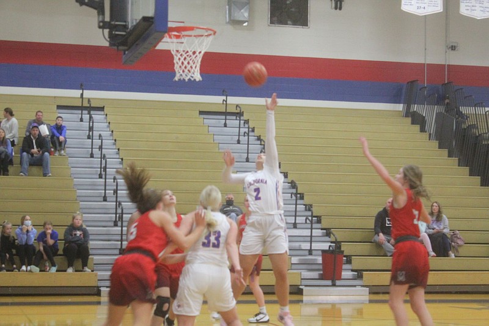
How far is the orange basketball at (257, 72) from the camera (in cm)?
816.4
